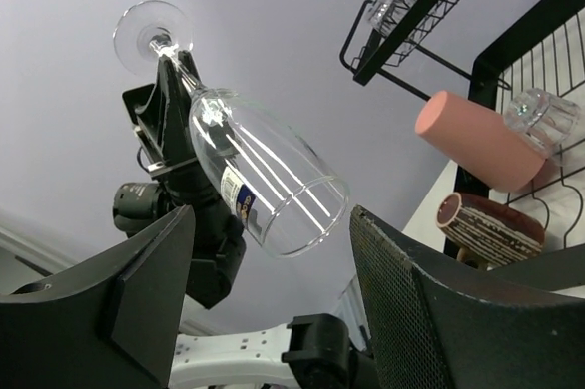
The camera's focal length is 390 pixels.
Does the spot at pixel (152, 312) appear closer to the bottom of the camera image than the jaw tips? Yes
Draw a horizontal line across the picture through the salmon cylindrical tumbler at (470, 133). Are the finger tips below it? Yes
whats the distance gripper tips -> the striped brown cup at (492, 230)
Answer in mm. ~314 millimeters
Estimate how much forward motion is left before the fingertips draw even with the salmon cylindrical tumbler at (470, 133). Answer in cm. ~22 centimeters
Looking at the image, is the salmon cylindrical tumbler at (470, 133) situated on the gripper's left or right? Right
